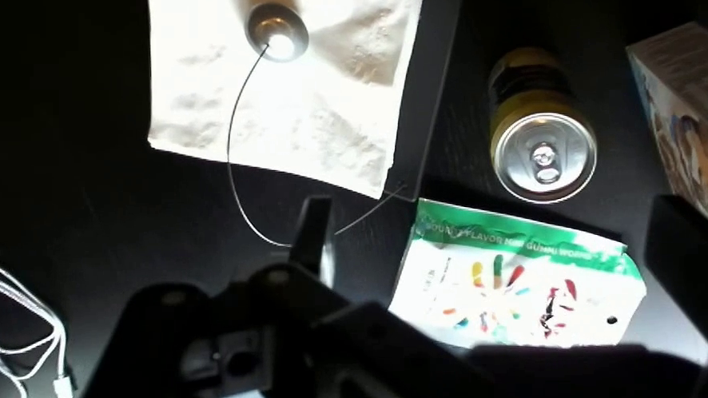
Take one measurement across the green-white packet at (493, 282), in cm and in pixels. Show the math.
Physical size: about 21.1 cm
Endpoints: (402, 263), (634, 312)
Apparent size = sqrt((634 - 402)^2 + (312 - 263)^2) = 237 px
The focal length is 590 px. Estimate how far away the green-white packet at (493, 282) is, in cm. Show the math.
Depth = focal length * physical size / apparent size = 590 * 21.1 / 237 = 52.5 cm
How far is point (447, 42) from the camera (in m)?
0.422
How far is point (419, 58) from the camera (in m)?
0.433
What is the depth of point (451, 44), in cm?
42.3
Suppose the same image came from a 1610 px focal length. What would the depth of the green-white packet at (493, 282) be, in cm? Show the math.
Depth = focal length * physical size / apparent size = 1610 * 21.1 / 237 = 143.3 cm
